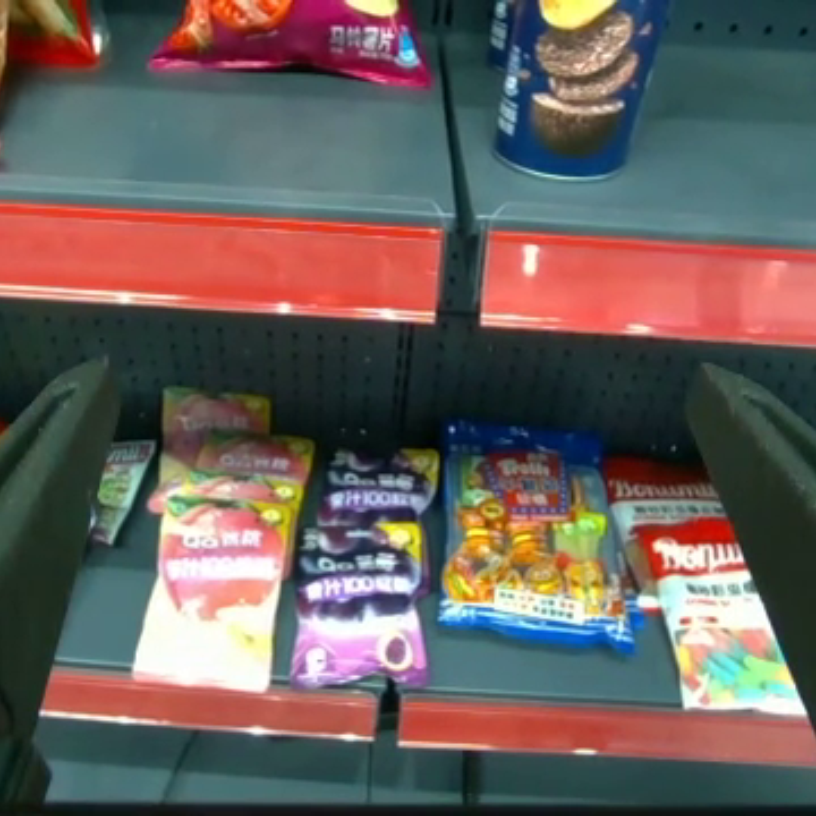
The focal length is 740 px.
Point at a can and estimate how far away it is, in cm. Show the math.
Pixel: (583, 41)
Opposite edges: (506, 72), (643, 95)
Size in the image = √((643 − 506)² + (95 − 72)²) = 139 px
Physical size ≈ 6.1 cm
Distance = focal length × physical size ÷ size in the image = 740 × 6.1 ÷ 139 = 32.5 cm
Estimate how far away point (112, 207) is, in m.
0.303
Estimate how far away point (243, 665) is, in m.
0.594
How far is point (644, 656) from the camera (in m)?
0.617
